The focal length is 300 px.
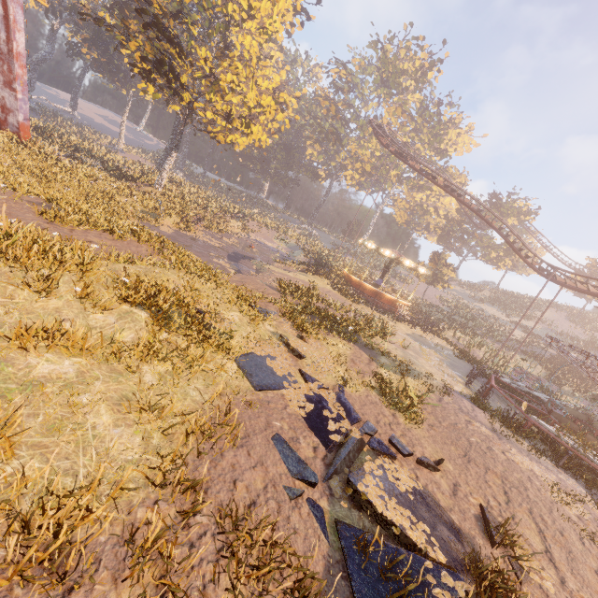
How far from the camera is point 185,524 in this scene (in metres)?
3.73

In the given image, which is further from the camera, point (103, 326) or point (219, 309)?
point (219, 309)

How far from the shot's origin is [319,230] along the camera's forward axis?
257 ft

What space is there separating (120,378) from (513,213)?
60903 mm

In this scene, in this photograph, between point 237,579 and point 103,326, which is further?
point 103,326

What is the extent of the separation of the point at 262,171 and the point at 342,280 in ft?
136

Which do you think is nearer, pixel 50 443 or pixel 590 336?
pixel 50 443

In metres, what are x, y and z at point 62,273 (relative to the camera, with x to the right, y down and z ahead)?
(-5.52, -0.60, 6.96)

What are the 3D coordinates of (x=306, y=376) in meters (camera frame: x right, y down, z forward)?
(0.23, 2.26, 8.76)

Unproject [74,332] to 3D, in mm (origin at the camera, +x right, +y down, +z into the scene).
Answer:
(-4345, 641, 5781)

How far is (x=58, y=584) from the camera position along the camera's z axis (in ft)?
8.75

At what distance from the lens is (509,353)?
107ft

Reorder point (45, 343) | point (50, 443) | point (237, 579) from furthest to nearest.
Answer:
point (45, 343) → point (50, 443) → point (237, 579)

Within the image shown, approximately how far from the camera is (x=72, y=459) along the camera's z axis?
384 centimetres

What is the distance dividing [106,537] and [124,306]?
516 centimetres

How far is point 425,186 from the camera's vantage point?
5756 cm

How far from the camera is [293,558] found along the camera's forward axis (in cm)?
394

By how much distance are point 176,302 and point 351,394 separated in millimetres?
5839

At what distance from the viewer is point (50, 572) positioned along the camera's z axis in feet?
9.28

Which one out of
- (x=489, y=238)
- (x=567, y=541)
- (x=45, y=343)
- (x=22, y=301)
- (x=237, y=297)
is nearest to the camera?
(x=45, y=343)

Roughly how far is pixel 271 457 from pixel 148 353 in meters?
3.39

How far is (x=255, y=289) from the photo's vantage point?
563 inches

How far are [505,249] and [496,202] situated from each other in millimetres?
8479
